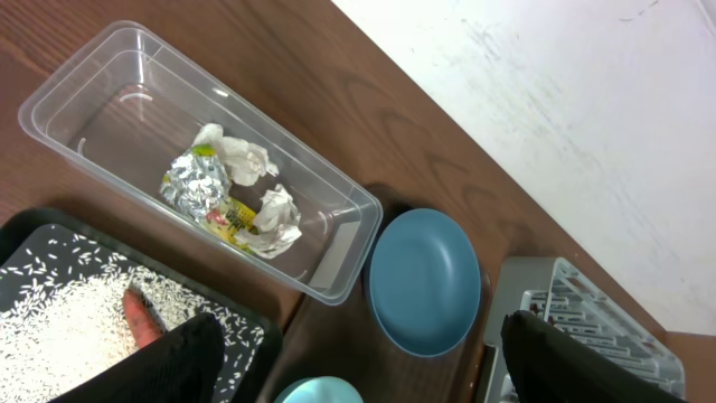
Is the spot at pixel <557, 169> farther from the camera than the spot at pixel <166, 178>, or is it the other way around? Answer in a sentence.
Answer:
Of the spot at pixel <557, 169> and the spot at pixel <166, 178>, the camera is farther from the spot at pixel <557, 169>.
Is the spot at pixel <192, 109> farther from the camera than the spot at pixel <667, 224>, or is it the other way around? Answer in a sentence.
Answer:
Of the spot at pixel <192, 109> and the spot at pixel <667, 224>, the camera is farther from the spot at pixel <667, 224>.
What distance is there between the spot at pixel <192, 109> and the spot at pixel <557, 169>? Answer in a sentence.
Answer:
The straight-line distance between the spot at pixel <192, 109> and the spot at pixel <557, 169> is 0.606 meters.
